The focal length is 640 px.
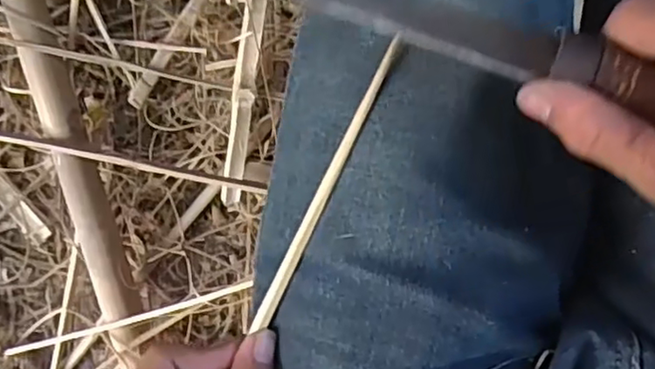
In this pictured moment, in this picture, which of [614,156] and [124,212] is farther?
[124,212]

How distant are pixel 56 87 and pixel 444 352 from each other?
1.481 feet

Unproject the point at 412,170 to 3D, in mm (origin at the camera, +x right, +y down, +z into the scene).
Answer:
(39, -7, 293)

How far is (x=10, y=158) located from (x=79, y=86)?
0.104 m

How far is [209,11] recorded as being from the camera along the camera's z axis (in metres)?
0.595

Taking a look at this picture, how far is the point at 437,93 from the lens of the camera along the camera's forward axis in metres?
0.296

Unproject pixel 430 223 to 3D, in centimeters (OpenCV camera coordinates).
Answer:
(4.6, 1.8, 29.1)

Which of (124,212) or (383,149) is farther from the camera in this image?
(124,212)

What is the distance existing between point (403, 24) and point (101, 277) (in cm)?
43.6

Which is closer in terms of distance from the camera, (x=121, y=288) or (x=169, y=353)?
(x=169, y=353)

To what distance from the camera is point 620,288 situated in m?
0.332

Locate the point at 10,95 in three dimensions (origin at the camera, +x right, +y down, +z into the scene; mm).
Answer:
(-311, -87, 633)

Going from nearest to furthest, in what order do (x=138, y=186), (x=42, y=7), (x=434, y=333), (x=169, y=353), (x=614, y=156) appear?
(x=614, y=156) < (x=434, y=333) < (x=169, y=353) < (x=42, y=7) < (x=138, y=186)

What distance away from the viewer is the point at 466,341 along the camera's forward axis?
0.927 ft

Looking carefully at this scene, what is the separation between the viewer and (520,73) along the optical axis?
0.262 meters

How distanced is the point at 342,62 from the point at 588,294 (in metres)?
0.174

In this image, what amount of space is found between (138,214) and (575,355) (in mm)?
470

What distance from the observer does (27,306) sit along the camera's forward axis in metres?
0.662

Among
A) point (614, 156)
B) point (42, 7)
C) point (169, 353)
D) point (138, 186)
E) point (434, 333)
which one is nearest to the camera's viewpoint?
point (614, 156)

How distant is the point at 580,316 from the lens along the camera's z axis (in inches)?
12.76

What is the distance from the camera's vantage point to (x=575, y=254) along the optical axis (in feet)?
1.108

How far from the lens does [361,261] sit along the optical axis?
297 mm

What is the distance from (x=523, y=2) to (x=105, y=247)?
1.460 feet
